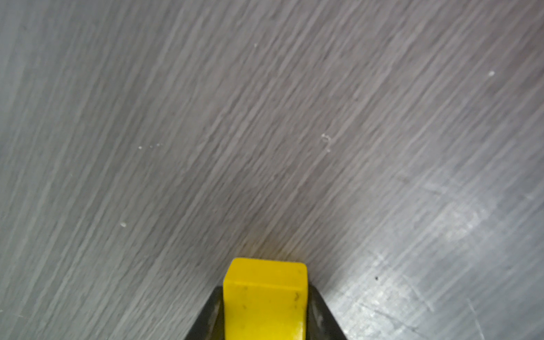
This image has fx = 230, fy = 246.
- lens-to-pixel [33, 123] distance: 10.3 cm.
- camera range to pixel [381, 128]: 8.2 cm.
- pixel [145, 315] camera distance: 11.4 cm.
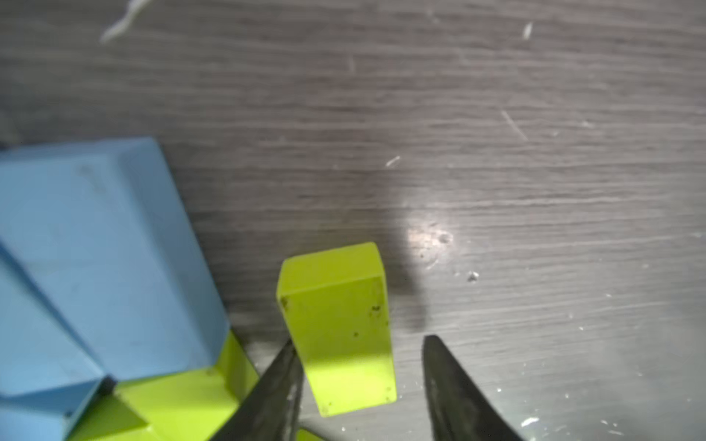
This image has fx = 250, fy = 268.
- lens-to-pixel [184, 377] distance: 7.1 cm.
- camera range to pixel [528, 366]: 12.2 cm.
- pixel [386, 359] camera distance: 7.5 cm.
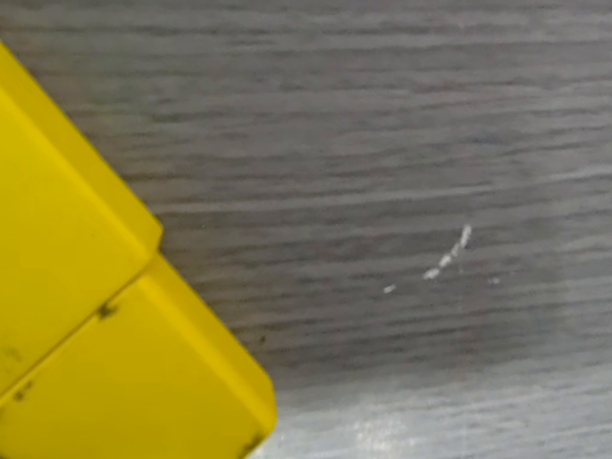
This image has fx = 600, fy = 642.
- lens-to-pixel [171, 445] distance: 9.3 cm.
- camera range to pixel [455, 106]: 9.9 cm.
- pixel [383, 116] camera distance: 9.8 cm.
